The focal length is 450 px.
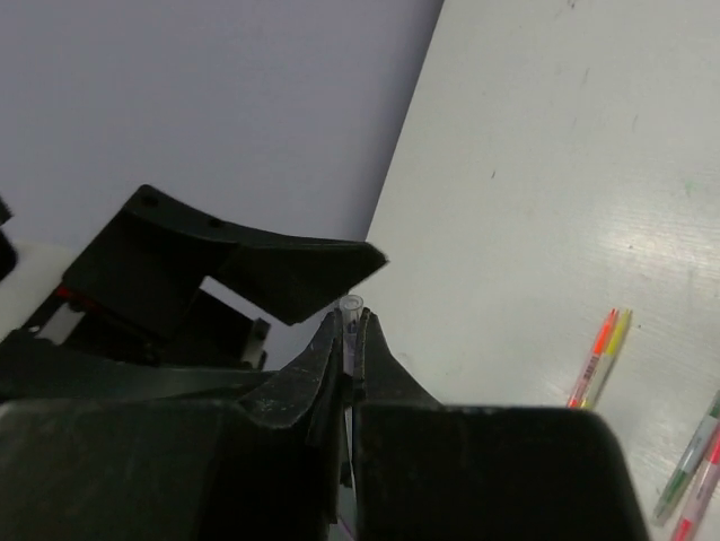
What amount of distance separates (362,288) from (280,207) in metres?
0.186

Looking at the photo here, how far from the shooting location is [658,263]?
0.384 meters

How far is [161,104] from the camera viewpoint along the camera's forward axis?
0.575 m

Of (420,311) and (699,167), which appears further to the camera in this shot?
(420,311)

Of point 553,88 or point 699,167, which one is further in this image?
point 553,88

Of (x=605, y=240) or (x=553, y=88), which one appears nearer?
(x=605, y=240)

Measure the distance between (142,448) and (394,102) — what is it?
2.552ft

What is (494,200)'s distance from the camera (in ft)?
1.785

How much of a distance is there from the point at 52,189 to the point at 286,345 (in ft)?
1.363

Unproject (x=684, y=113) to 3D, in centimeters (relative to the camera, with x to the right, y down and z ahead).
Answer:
(29.2, -14.1, 38.9)

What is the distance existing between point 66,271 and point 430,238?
1.639 ft

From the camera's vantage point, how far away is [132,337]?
19.4 centimetres

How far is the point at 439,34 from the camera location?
691mm

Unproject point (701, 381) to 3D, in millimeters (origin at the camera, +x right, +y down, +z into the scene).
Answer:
(272, 88, 344)

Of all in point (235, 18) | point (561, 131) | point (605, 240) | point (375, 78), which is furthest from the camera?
point (375, 78)

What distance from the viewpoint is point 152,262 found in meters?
0.203

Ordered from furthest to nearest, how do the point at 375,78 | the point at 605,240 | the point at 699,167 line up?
the point at 375,78 → the point at 605,240 → the point at 699,167

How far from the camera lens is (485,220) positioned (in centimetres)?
55.0

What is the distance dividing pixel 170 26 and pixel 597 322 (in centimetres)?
60.2

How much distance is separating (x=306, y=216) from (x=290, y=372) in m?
0.644

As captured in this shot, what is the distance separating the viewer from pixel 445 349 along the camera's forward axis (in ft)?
1.860

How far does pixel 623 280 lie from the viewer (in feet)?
1.330

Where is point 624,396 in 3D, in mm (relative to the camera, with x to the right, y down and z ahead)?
(236, 113, 387)
